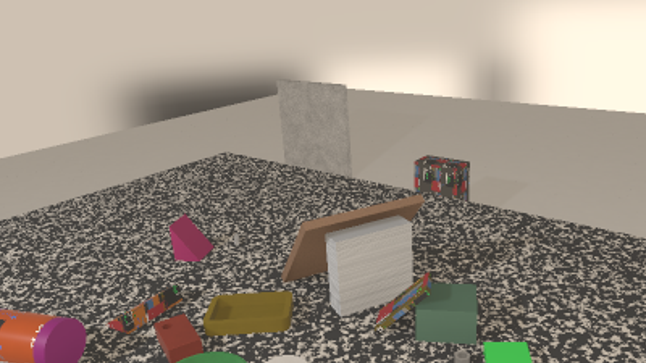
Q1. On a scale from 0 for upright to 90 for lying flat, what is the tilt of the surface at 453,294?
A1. 90 deg.

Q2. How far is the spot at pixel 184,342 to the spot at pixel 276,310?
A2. 13.0 centimetres.

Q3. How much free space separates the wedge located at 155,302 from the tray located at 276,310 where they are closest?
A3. 5.8 centimetres.

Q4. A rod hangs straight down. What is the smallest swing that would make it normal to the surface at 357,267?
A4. 90 deg.

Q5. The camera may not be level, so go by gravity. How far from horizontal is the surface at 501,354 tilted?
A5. 0 deg.

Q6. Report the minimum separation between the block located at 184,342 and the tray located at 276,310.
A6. 1.5 centimetres.

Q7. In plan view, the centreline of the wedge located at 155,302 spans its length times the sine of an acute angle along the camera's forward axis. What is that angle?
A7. 57 deg.

